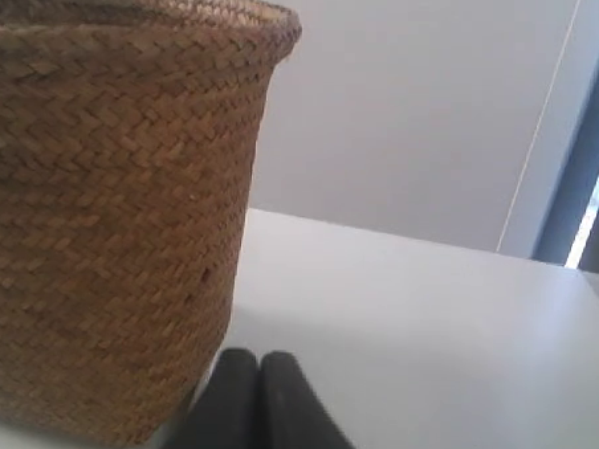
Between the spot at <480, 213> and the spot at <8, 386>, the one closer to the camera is the spot at <8, 386>.
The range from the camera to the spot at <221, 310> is 401 millimetres.
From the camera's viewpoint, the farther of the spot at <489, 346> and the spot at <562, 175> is the spot at <562, 175>.
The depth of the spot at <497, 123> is 977 millimetres.
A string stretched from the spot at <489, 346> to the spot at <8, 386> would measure 365 millimetres.
